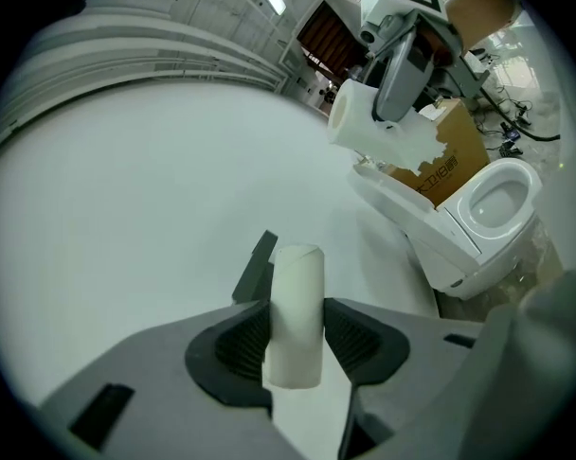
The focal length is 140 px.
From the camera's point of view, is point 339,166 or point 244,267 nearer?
point 244,267

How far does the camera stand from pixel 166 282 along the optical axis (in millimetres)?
177

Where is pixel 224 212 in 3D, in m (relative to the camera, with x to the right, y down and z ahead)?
(-0.139, -0.038, 0.296)

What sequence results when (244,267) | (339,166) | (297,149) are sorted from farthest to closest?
(339,166), (297,149), (244,267)

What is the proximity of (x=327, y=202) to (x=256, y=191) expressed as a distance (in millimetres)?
275

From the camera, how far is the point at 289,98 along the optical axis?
2.64 m

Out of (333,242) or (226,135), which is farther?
(226,135)

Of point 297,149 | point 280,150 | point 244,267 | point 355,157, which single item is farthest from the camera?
point 355,157

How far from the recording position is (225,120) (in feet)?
1.88

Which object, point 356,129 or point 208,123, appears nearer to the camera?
point 356,129

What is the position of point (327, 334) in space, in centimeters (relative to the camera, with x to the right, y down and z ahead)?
(2.7, 7.4, 8.6)

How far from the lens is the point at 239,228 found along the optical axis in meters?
0.29

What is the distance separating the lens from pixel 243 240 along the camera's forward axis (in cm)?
28.1

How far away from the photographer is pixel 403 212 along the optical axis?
28.3 centimetres

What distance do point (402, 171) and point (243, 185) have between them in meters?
0.87

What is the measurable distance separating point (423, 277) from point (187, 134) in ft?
4.28

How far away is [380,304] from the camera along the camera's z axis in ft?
1.15

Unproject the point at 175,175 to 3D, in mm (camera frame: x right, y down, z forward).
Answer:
(-270, -130, 284)

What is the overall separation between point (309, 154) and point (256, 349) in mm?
856

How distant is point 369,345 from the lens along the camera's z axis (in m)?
0.05

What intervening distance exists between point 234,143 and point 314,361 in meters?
0.62

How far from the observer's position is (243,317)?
0.06m

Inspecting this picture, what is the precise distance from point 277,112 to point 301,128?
30.6cm
